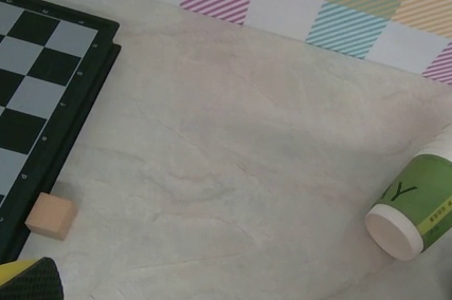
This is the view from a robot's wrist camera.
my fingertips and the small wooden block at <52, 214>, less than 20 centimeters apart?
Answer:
No.
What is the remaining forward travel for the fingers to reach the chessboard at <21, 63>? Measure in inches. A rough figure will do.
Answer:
13 inches.
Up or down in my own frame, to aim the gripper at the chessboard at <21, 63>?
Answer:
Down.
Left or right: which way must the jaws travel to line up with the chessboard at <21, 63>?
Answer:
Left.
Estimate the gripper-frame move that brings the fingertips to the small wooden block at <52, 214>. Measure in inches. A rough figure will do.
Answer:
Left 7 inches, down 6 inches, forward 9 inches.
